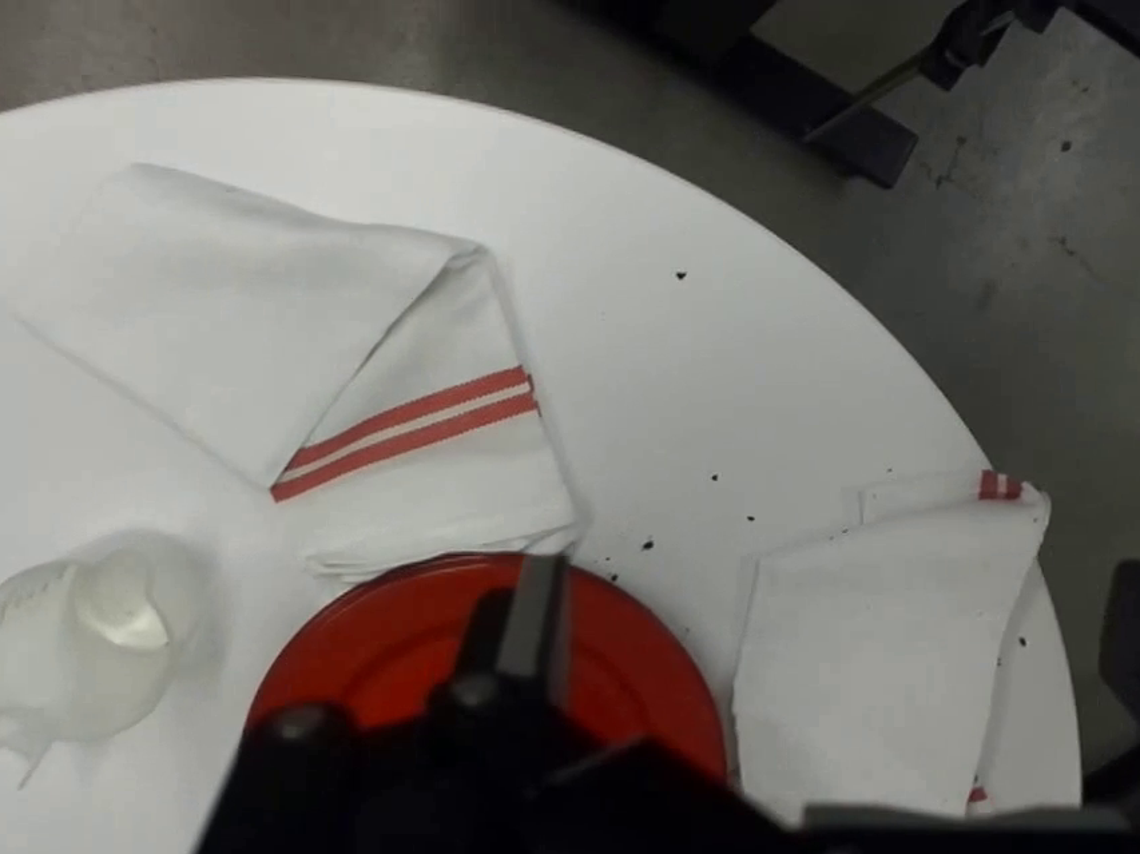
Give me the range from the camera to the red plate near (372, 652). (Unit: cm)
50.0 cm
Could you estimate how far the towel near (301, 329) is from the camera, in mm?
483 mm
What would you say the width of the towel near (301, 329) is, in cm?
15.4 cm
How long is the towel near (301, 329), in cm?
27.8 cm
